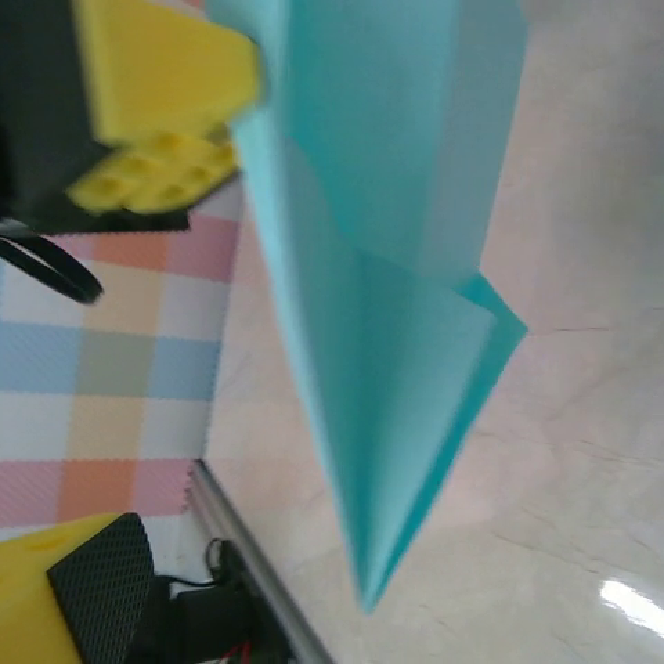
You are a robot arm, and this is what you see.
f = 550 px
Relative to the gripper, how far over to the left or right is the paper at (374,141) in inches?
left 0.4 inches
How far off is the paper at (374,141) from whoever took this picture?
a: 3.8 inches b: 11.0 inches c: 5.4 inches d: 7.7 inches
c
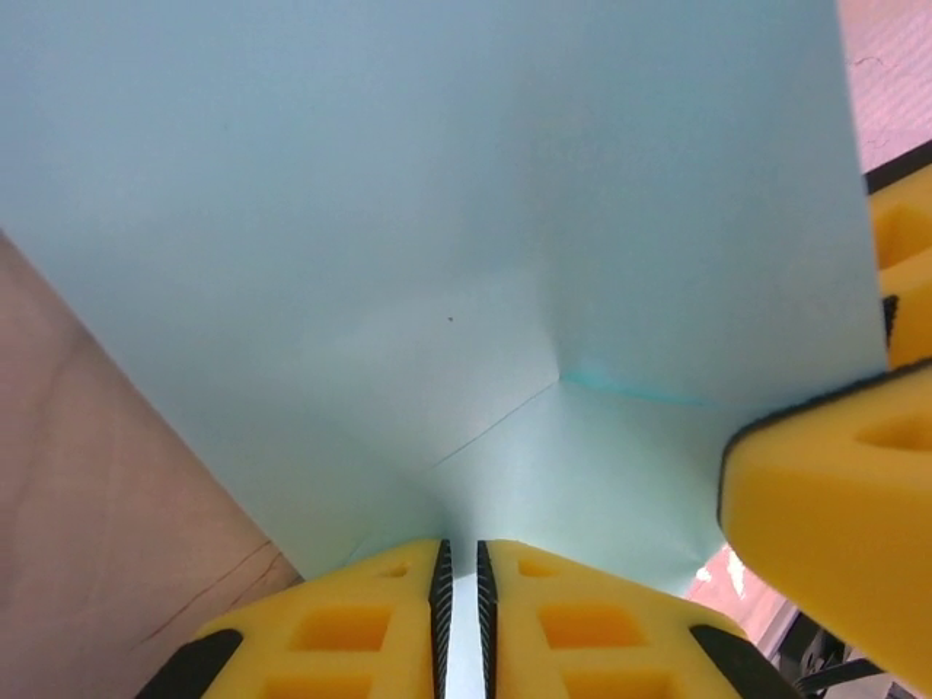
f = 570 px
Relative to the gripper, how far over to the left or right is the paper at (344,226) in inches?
left 0.6 inches
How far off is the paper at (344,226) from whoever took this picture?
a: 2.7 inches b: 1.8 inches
a
